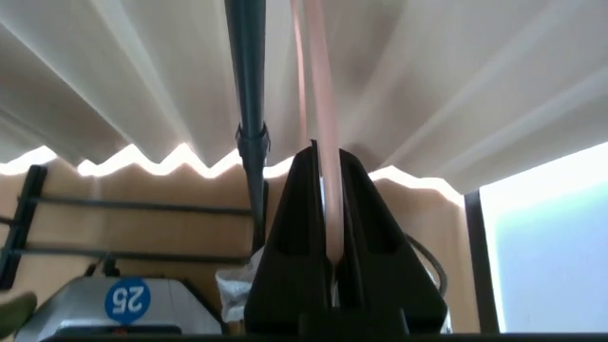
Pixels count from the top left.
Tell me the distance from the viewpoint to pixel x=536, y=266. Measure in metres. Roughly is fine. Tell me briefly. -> The estimated depth of pixel x=536, y=266 from the camera is 0.87 m.
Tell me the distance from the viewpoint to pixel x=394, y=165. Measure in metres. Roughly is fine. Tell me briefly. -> The estimated depth of pixel x=394, y=165 from the camera is 1.12 m.
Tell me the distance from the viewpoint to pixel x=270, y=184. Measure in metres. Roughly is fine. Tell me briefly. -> The estimated depth of pixel x=270, y=184 from the camera is 1.05 m.
